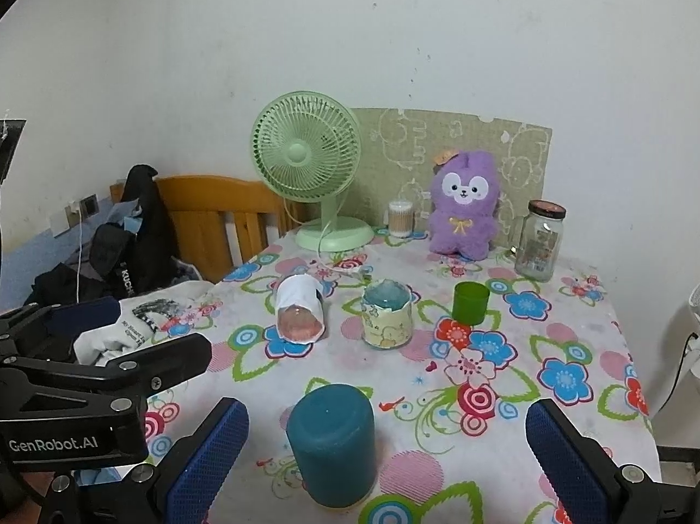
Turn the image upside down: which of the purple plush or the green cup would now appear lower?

the purple plush

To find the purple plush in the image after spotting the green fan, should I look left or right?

right

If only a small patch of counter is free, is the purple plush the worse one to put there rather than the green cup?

yes

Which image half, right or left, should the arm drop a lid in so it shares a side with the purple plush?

right

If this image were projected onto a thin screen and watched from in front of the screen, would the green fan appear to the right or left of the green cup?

left

